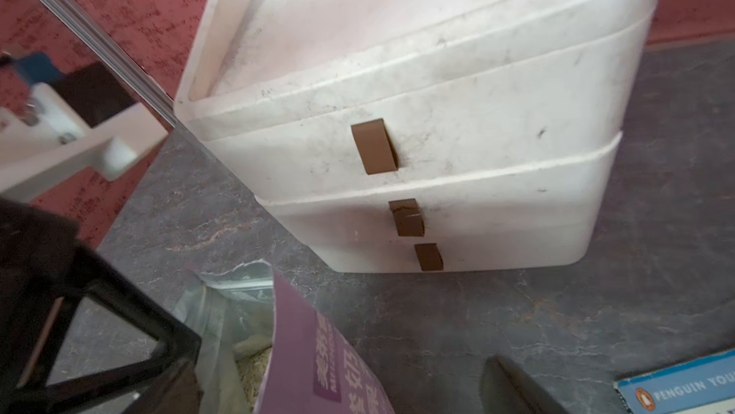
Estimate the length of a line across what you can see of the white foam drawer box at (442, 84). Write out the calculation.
True span ≈ 27.2 cm
Edge pixels: (179, 84), (633, 84)
Span in the image = 633 - 179 = 454 px
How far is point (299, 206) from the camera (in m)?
0.284
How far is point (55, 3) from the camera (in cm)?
63.0
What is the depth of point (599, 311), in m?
0.278
